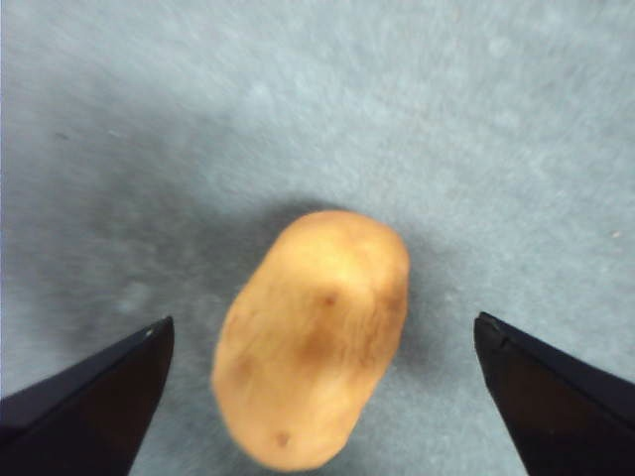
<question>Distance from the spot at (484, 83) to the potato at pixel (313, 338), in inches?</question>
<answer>5.4</answer>
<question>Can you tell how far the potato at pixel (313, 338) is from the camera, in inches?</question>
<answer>5.6</answer>
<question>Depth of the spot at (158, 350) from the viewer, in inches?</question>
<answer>4.7</answer>
